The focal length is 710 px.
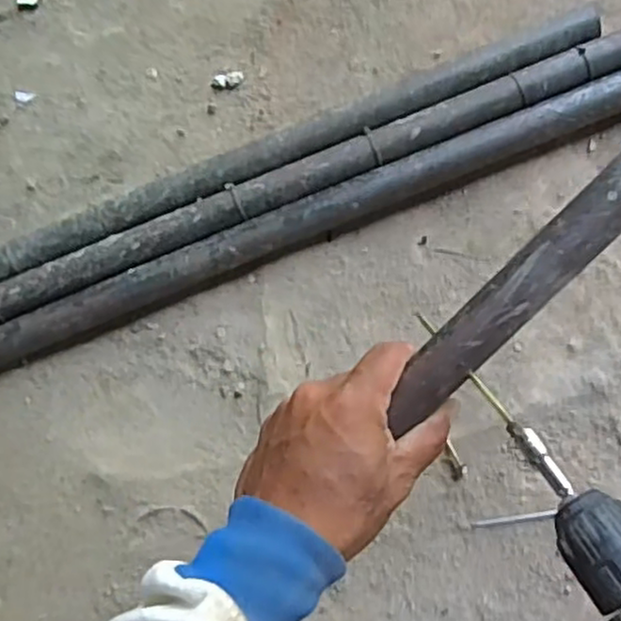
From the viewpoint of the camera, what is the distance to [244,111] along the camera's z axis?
2.080ft

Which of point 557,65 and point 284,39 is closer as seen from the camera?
point 557,65

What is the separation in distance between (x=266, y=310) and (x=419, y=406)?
24.5cm

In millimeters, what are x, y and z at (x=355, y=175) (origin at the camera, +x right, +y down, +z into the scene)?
(36, -107, 573)

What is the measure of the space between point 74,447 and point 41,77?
0.33m

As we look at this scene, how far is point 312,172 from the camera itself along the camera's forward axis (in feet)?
1.89

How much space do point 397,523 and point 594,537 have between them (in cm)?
27.7

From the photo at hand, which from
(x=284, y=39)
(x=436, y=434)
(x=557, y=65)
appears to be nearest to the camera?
(x=436, y=434)

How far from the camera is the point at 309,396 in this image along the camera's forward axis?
364 millimetres

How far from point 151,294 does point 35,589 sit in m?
0.26

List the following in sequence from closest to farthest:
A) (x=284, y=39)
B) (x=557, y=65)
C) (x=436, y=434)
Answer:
(x=436, y=434) < (x=557, y=65) < (x=284, y=39)

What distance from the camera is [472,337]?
0.36 meters

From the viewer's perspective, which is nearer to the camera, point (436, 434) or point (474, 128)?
point (436, 434)

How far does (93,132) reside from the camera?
64.7 centimetres

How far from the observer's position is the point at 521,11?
0.60 meters

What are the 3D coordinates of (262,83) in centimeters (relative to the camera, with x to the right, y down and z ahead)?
(-4.1, -19.6, 63.4)

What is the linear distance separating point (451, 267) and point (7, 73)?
42.9cm

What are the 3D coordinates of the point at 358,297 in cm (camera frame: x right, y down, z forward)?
(4.0, -1.0, 58.6)

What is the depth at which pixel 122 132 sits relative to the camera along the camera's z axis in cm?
64.6

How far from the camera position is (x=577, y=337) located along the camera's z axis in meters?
0.55

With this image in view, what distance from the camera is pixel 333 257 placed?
595 millimetres

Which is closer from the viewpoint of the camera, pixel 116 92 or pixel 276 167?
pixel 276 167

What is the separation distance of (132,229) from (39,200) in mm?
106
